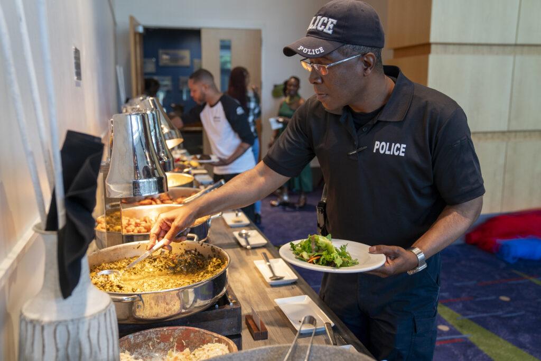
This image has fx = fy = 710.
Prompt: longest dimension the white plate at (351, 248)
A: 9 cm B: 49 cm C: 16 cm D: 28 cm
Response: D

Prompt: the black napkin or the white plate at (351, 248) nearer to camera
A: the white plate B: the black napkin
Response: B

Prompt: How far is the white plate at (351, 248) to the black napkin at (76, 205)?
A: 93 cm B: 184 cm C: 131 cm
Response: A

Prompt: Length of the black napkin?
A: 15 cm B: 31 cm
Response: B

